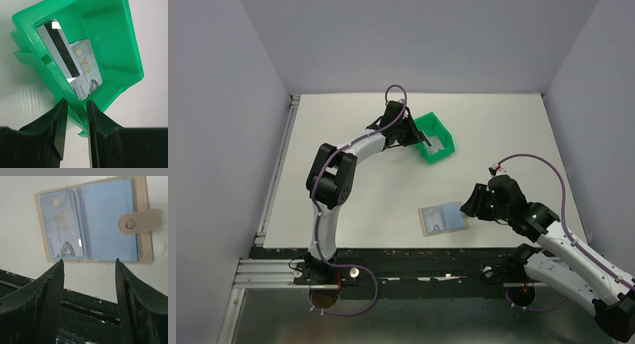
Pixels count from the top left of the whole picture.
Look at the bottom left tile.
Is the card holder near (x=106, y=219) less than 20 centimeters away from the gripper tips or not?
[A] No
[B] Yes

B

